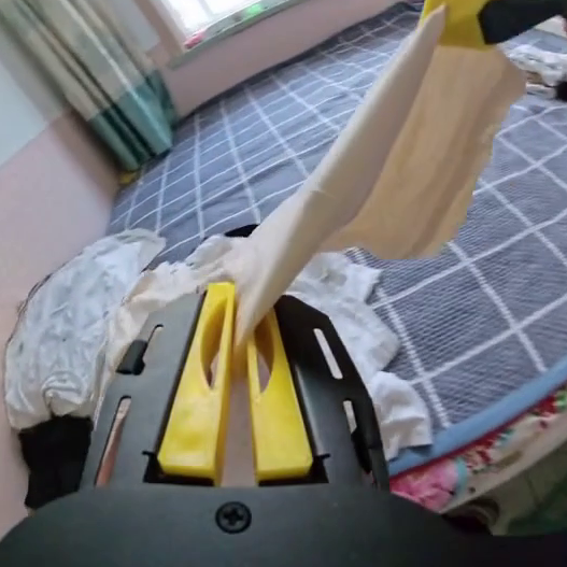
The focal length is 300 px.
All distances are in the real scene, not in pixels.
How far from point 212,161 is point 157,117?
2.197ft

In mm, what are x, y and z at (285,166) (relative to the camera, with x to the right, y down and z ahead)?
(14, -391, 969)

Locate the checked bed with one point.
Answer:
[536,277]

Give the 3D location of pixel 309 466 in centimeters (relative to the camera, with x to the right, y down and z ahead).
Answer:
(0.7, 4.2, 6.3)

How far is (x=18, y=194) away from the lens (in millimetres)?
815

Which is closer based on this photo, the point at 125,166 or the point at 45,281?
the point at 45,281

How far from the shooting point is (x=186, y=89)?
5.248ft

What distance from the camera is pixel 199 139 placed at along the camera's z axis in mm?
1451

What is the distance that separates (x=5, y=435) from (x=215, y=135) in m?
1.510

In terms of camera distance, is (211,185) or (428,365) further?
(211,185)

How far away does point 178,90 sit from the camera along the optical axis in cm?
158.5

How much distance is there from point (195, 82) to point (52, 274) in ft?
4.914

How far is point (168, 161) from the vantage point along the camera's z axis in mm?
1440

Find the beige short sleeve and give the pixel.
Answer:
(407, 158)

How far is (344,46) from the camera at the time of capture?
155.1 centimetres

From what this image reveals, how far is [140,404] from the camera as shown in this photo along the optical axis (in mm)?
68

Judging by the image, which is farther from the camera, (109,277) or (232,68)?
(232,68)

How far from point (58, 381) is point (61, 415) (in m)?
0.081

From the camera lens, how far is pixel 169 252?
917 mm
